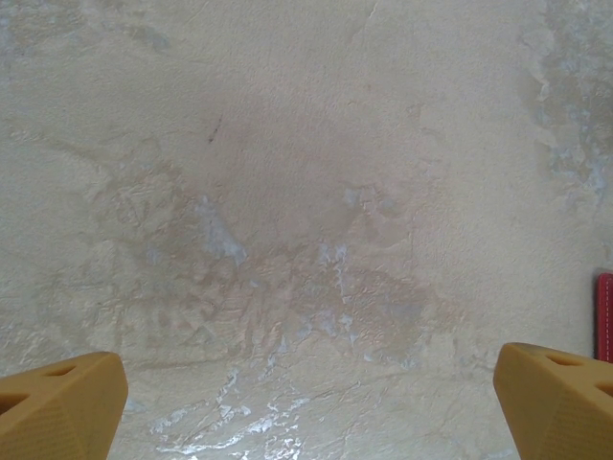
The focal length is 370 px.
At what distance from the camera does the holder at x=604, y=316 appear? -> The depth is 8.2 inches.
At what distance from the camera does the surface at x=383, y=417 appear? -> The depth is 6.9 inches.
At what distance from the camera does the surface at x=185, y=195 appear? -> The depth is 6.7 inches.
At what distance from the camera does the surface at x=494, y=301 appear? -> The depth is 7.8 inches.
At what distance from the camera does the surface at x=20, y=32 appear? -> The depth is 6.4 inches.
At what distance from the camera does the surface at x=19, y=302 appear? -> The depth is 5.9 inches.
